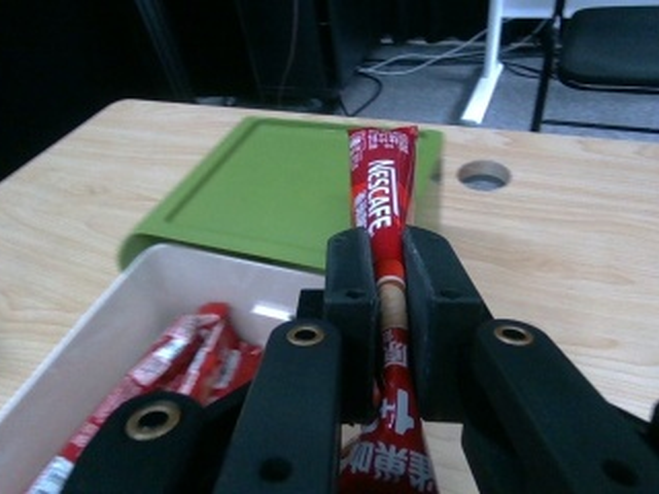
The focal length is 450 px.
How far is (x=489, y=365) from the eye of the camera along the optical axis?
0.218 ft

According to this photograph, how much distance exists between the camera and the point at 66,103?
1.210 meters

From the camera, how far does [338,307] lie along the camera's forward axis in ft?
0.253

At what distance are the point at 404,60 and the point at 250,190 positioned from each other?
204.3 cm

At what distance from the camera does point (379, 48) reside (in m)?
2.201

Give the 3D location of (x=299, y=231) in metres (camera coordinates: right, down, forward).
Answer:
(-0.014, -0.007, 0.218)

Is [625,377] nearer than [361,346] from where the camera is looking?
No

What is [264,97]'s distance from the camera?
1.773 metres

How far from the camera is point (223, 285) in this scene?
0.244m

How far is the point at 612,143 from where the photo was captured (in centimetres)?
44.1

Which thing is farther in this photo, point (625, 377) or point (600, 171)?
point (600, 171)

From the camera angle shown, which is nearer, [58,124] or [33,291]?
[33,291]

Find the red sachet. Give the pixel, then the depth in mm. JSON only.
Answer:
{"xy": [382, 190], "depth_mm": 144}

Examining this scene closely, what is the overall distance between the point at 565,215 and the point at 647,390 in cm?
16.3

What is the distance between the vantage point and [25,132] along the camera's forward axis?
1.106 m

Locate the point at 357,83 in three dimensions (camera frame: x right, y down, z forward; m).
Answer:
(0.126, -0.731, 1.993)

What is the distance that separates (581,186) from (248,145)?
305 millimetres

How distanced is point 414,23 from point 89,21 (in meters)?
1.455
